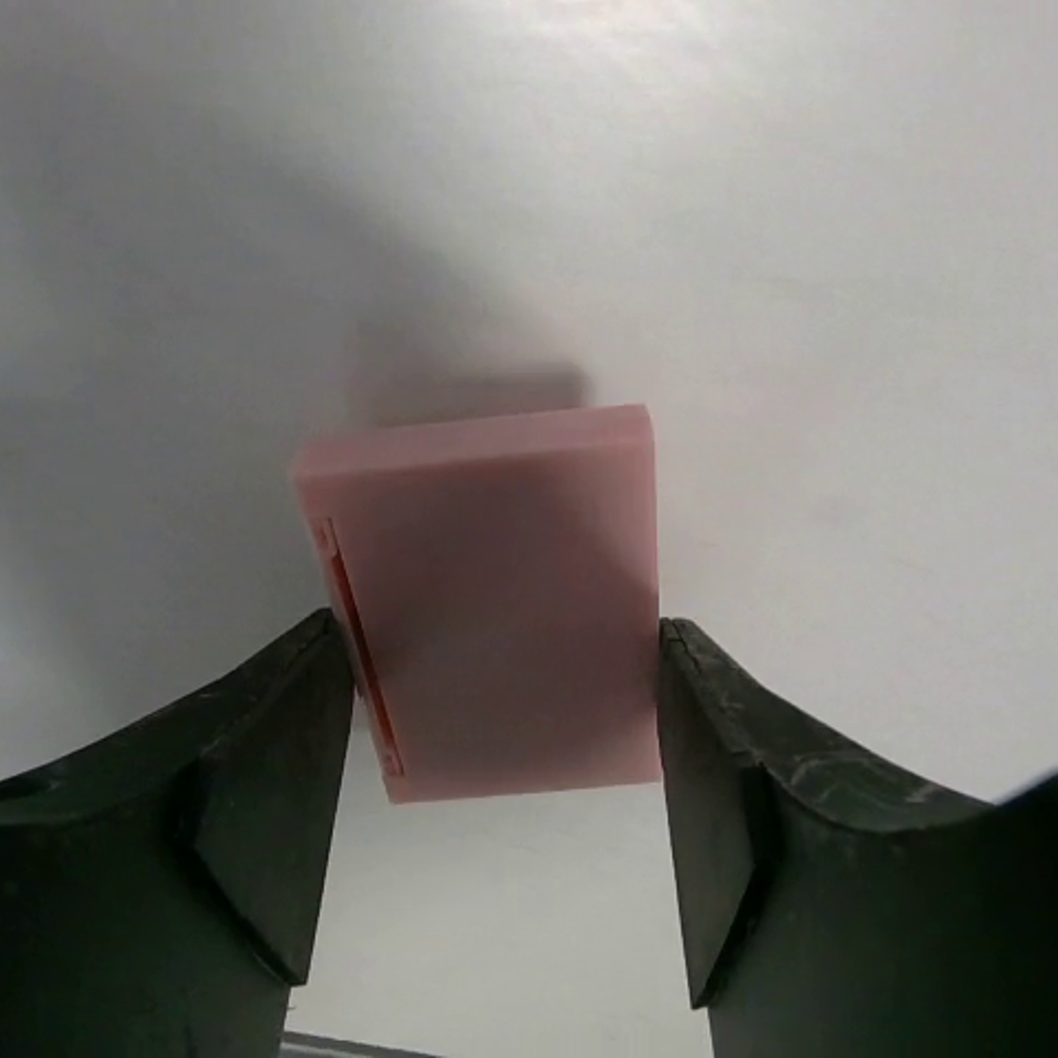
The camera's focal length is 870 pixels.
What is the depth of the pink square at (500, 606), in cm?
13.6
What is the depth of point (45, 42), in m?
0.102
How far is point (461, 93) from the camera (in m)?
0.115
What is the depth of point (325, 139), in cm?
11.5
